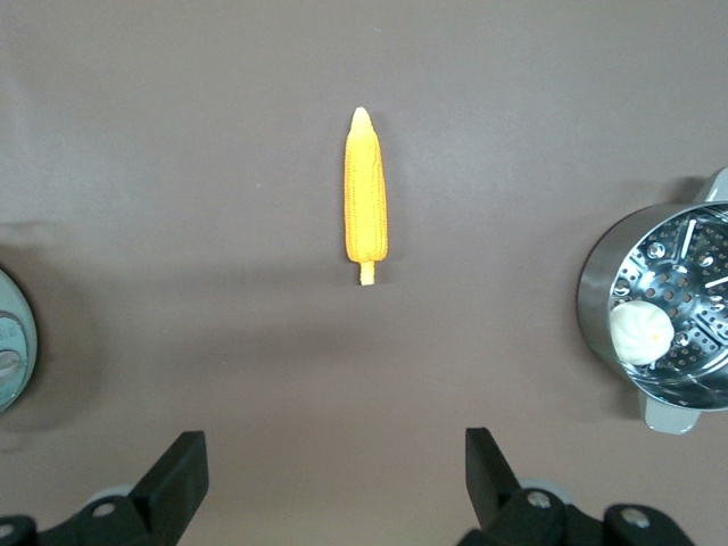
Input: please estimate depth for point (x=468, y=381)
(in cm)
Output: ~58.6 centimeters.
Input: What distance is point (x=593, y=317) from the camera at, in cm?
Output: ~52.6 centimeters.
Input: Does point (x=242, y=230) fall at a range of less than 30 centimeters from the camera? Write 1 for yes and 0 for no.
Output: 0
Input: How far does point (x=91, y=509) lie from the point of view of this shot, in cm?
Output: ~10.2 centimeters.
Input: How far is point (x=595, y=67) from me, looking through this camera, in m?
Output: ~0.520 meters.
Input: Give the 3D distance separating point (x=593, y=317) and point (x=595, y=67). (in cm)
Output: ~29.9 centimeters.
